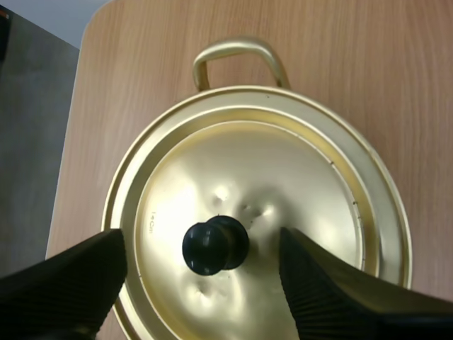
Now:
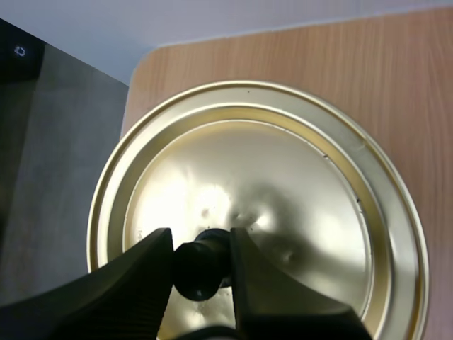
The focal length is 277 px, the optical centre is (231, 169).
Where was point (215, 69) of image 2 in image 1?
[173, 22]
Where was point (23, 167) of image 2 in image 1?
out of view
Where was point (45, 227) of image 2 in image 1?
[13, 217]
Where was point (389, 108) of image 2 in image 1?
[360, 58]
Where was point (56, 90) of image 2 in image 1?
[25, 72]
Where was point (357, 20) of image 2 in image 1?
out of view
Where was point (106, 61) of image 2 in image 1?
[57, 19]
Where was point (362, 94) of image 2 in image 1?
[331, 44]
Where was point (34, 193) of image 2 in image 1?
[0, 182]
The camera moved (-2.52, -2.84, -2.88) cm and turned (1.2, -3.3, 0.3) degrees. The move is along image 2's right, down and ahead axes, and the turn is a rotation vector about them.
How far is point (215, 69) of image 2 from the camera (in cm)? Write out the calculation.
In image 1: (173, 22)
Lens distortion: small
Corrected for the turn = (173, 22) rotated by (-1.2, 3.3, -0.3) degrees = (189, 31)
Shift in y = 31 - 69 = -38 px
Pixels from centre = 31 - 169 = -138 px
Depth = (focal length * move down - pixels from centre * move ahead) / shift = (277 * (-2.84) - (-138) * (-2.88)) / (-38) = (-786.68 - 397.44) / (-38) = -1184.12 / (-38) = 31.2 cm
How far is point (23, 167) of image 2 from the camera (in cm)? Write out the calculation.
In image 1: out of view, so can't triangulate
Estimated depth ~ 161.0 cm
